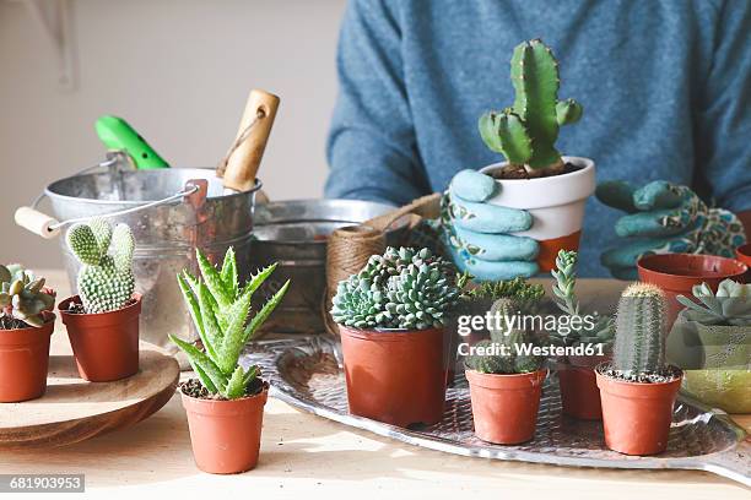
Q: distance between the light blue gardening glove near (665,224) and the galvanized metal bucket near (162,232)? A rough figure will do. Approx. 47 centimeters
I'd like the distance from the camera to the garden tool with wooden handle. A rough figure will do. Approx. 124 centimeters
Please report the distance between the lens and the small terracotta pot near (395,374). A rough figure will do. Approx. 106 centimeters
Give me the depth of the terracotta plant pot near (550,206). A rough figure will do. Approx. 119 centimeters
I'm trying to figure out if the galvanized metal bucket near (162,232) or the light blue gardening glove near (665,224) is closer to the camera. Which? The galvanized metal bucket
